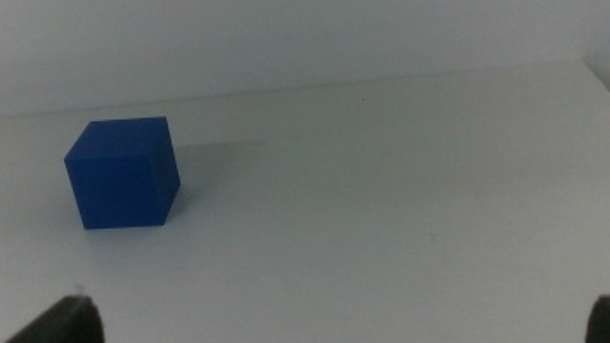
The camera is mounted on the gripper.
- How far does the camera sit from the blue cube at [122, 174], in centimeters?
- 46.7 centimeters
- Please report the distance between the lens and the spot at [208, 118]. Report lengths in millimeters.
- 623 millimeters
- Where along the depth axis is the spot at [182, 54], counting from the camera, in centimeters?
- 65.3 centimeters
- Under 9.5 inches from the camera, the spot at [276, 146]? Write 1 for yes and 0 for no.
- 0
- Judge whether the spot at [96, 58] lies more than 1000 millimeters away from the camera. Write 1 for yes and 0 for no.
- 0
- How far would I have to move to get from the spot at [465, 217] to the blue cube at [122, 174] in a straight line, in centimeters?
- 20.6 centimeters
